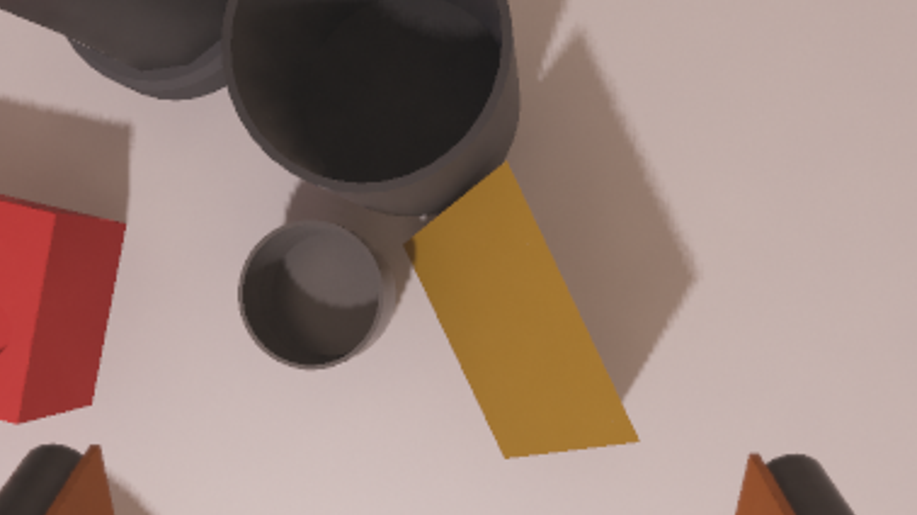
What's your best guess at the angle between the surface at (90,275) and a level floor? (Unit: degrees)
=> 90°.
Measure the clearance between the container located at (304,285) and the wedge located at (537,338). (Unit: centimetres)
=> 0.8 centimetres.
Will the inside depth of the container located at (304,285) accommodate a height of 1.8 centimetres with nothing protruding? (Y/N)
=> Y.
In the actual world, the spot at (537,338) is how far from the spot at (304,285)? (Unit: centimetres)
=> 10.5 centimetres.
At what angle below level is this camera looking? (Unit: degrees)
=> 84°.
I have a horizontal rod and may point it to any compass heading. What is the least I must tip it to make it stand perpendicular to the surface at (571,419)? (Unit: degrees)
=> 34°.
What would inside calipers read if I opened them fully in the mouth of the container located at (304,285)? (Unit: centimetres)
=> 5.1 centimetres.
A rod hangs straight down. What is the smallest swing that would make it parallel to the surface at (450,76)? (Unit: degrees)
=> 90°.
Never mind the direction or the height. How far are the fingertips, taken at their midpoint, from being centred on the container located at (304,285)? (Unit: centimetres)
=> 7.4 centimetres.
